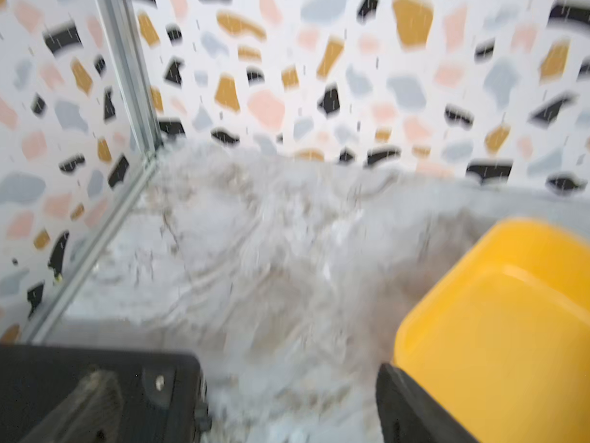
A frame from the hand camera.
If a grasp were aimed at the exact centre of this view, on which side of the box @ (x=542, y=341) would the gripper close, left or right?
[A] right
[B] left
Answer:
[B] left
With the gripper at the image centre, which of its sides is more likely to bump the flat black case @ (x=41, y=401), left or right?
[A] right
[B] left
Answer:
[B] left
